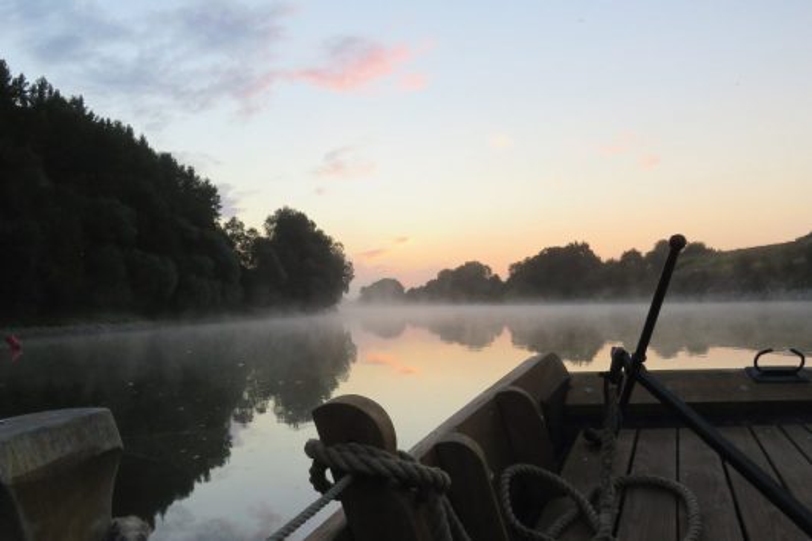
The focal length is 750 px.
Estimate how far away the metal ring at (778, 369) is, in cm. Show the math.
Endpoints: (752, 361), (805, 361)
Real size ≈ 32.1 cm
Apparent size = 805 - 752 = 53 px
Depth = focal length * real size / apparent size = 750 * 32.1 / 53 = 454.2 cm
